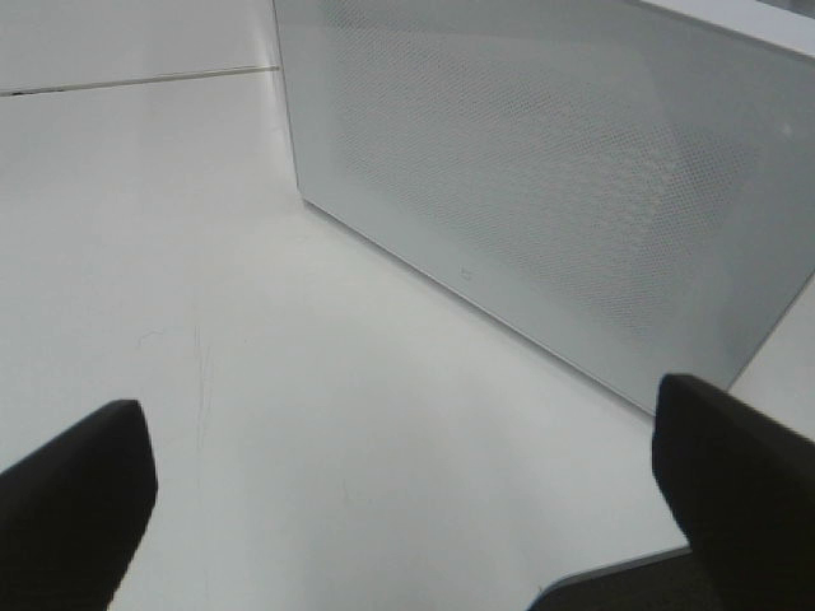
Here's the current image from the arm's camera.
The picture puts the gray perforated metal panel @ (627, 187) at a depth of 30.9 centimetres.
